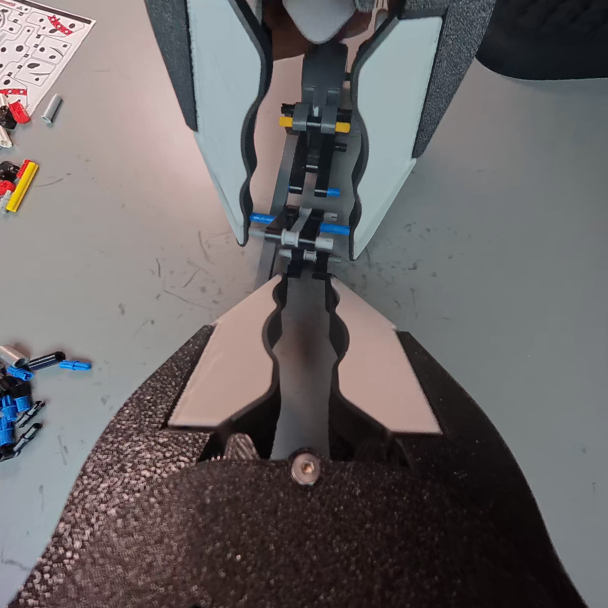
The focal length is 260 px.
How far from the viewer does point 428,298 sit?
0.166 meters

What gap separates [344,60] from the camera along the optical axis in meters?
0.133

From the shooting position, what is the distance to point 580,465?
143 millimetres

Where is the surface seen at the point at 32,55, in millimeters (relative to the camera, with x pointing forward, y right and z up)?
(215, -229, 209)

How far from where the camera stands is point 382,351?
0.281 ft

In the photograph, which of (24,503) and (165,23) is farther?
(24,503)

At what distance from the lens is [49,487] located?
14.7 cm

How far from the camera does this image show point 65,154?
0.194 m

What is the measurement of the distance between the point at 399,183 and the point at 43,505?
25.7cm

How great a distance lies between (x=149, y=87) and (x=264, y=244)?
16.8 centimetres

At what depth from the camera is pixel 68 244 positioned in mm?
179

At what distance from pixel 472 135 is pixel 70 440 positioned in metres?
0.338

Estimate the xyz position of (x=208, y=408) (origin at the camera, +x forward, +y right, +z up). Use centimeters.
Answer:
(6.7, -2.5, -2.8)

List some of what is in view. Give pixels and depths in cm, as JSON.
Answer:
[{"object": "grey counter", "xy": [493, 296], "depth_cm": 16.5}]

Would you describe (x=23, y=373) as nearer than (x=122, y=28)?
Yes

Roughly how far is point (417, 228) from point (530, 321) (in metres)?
0.092

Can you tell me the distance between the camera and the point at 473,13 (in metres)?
0.076

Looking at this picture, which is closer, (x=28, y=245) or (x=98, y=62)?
(x=28, y=245)
